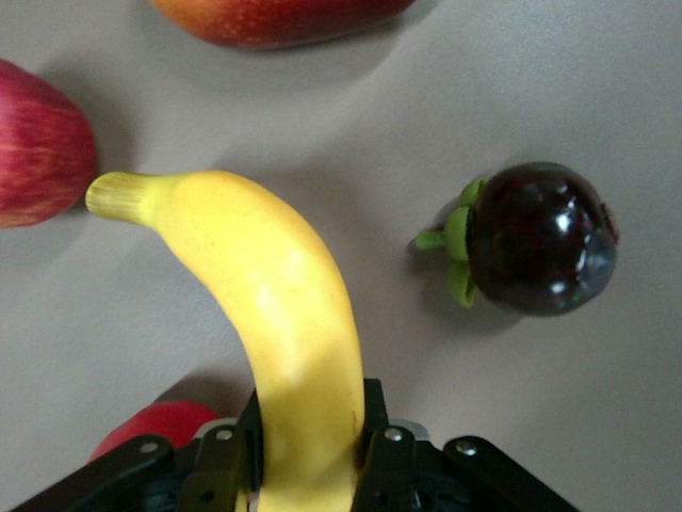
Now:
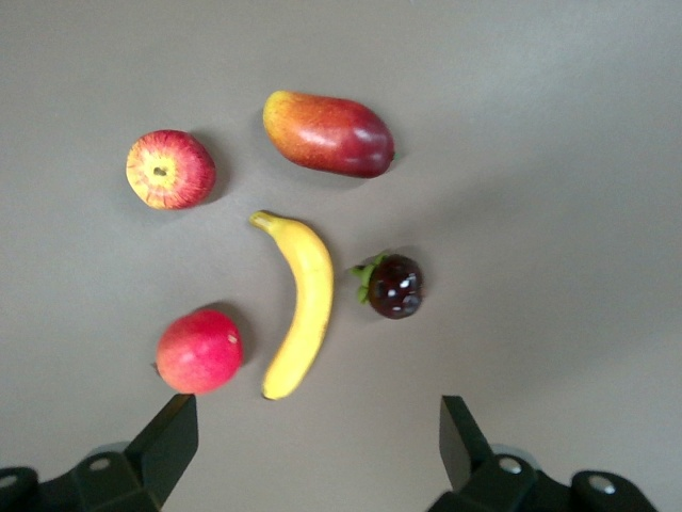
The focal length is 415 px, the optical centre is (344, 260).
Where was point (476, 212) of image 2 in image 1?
[660, 28]
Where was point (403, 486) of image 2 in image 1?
out of view
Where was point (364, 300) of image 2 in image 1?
[469, 290]
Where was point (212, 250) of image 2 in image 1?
[145, 283]
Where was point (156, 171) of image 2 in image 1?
out of view
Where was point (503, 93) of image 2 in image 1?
out of view
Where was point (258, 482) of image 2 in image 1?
out of view
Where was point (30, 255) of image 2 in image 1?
out of view
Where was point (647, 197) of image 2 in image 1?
out of view
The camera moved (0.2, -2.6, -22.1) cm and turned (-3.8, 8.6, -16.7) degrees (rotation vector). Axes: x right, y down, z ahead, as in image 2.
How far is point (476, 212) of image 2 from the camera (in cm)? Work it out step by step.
Same point in image 1: (660, 28)
Lens distortion: small
With the camera's turn undone = (660, 28) rotated by (3.8, -8.6, 16.7) degrees = (630, 104)
Shift in x = 630 − 476 = 154 px
Pixels from centre = 630 − 344 = 286 px
Depth = (focal length × move right − pixels from centre × move ahead) ÷ shift = (415 × 0.2 − 286 × (-22.1)) ÷ 154 = (83 − (-6320.6)) ÷ 154 = 6403.6 ÷ 154 = 41.6 cm
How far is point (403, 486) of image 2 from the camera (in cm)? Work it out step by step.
Same point in image 1: out of view, so can't triangulate
Depth by eye ≈ 47.4 cm
